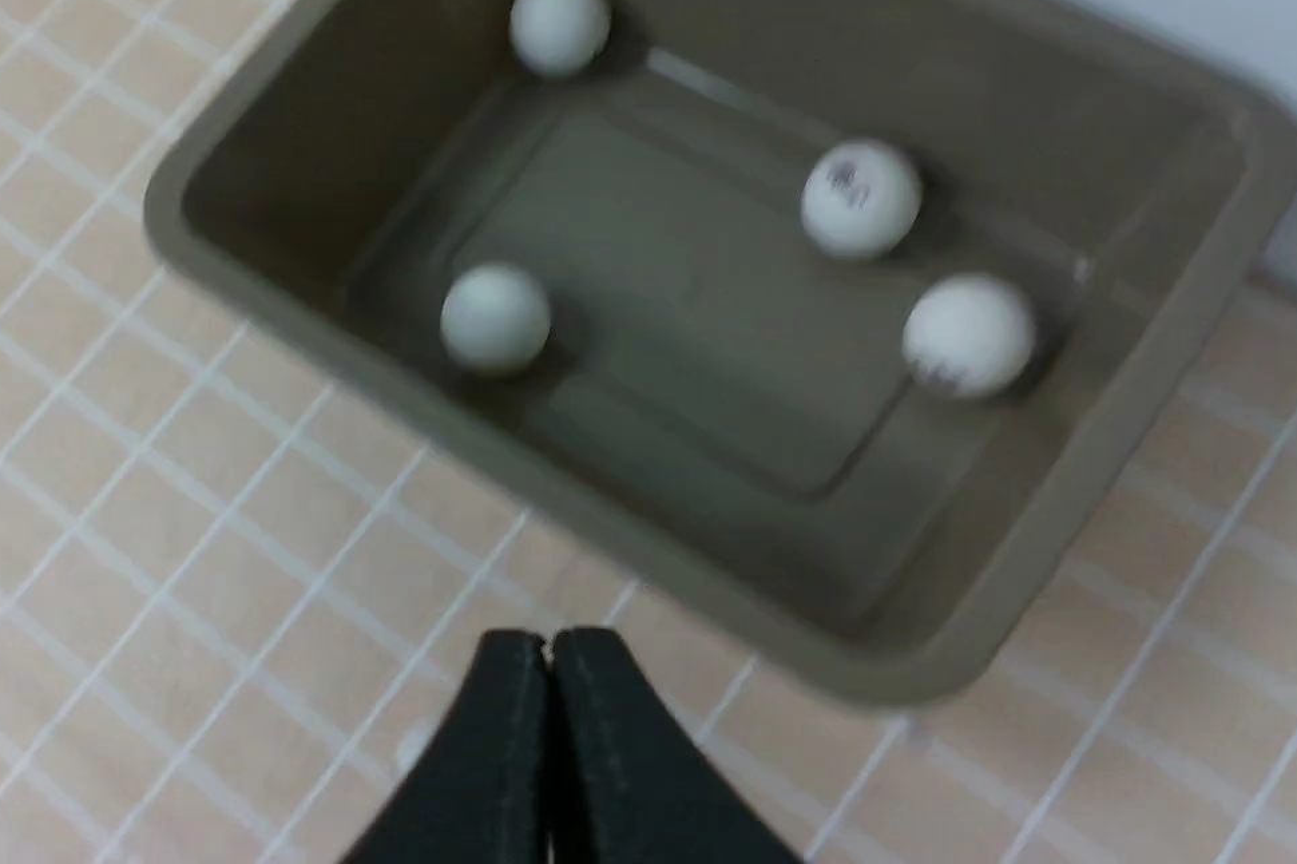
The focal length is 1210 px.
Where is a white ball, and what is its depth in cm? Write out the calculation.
Location: (865, 186)
Opposite edges: (833, 255), (889, 144)
Apparent size = sqrt((889 - 833)^2 + (255 - 144)^2) = 124 px
Actual size: about 4.2 cm
Distance from the camera = focal length * actual size / apparent size = 1210 * 4.2 / 124 = 41.0 cm
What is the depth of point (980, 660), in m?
0.310
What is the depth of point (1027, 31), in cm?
36.9
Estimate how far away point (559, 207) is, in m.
0.478
